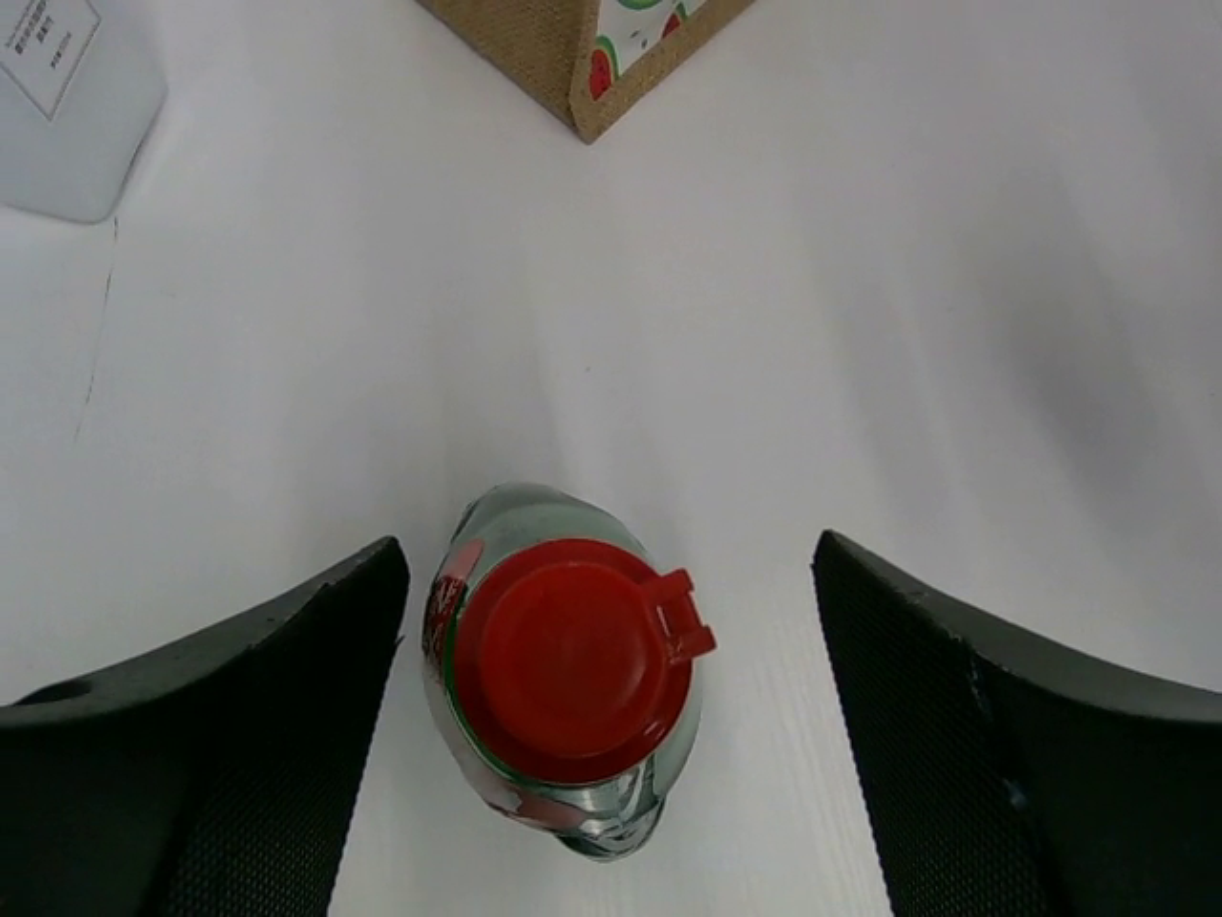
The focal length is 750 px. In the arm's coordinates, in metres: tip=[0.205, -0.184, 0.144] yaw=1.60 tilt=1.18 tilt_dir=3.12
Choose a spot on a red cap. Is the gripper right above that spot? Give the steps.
Red cap: at (579, 644)
Where the gripper would land: (571, 619)
Error right in the picture ≈ -0.010 m
Error up in the picture ≈ -0.022 m
Picture right, in the arm's axes = (cos(yaw), sin(yaw)) = (cos(1.60), sin(1.60)) = (-0.029, 1.000)
Picture up, in the arm's axes = (-sin(yaw), cos(yaw)) = (-1.000, -0.029)
Move = error right · picture right + error up · picture up = -0.010 · (-0.029, 1.000) + (-0.022) · (-1.000, -0.029) = (0.022, -0.009) m
New position = tip + move = (0.205, -0.184) + (0.022, -0.009) = (0.227, -0.193) m
Distance to move = √(0.022² + (-0.009)²) = 0.024 m
Lined up (within 0.02 m)? 0.024 ≥ 0.02, so no
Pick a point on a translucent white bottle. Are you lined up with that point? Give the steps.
Translucent white bottle: at (83, 85)
Where the gripper would land: (571, 619)
Error right in the picture ≈ -0.182 m
Error up in the picture ≈ 0.185 m
Picture right, in the arm's axes = (cos(yaw), sin(yaw)) = (cos(1.60), sin(1.60)) = (-0.029, 1.000)
Picture up, in the arm's axes = (-sin(yaw), cos(yaw)) = (-1.000, -0.029)
Move = error right · picture right + error up · picture up = -0.182 · (-0.029, 1.000) + 0.185 · (-1.000, -0.029) = (-0.180, -0.187) m
New position = tip + move = (0.205, -0.184) + (-0.180, -0.187) = (0.025, -0.371) m
Distance to move = √((-0.180)² + (-0.187)²) = 0.260 m
Lined up (within 0.02 m)? 0.260 ≥ 0.02, so no
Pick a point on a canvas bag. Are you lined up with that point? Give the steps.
Canvas bag: at (587, 58)
Where the gripper would land: (571, 619)
Error right in the picture ≈ 0.001 m
Error up in the picture ≈ 0.222 m
Picture right, in the arm's axes = (cos(yaw), sin(yaw)) = (cos(1.60), sin(1.60)) = (-0.029, 1.000)
Picture up, in the arm's axes = (-sin(yaw), cos(yaw)) = (-1.000, -0.029)
Move = error right · picture right + error up · picture up = 0.001 · (-0.029, 1.000) + 0.222 · (-1.000, -0.029) = (-0.222, -0.005) m
New position = tip + move = (0.205, -0.184) + (-0.222, -0.005) = (-0.017, -0.189) m
Distance to move = √((-0.222)² + (-0.005)²) = 0.222 m
Lined up (within 0.02 m)? 0.222 ≥ 0.02, so no
